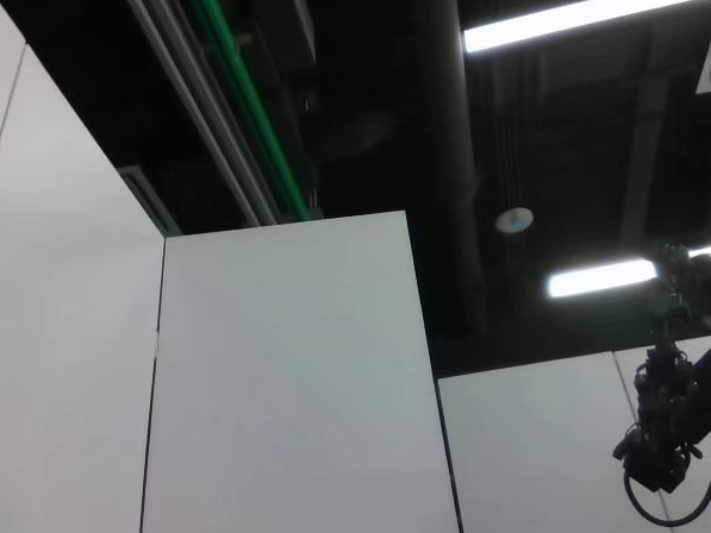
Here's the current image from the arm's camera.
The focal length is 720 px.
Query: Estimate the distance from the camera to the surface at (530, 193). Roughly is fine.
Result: Around 3.6 meters.
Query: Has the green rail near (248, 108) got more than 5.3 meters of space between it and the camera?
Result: No.
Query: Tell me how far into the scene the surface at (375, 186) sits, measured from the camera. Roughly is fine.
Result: Around 3.2 meters.
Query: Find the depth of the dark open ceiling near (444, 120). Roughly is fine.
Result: Around 2.7 meters.
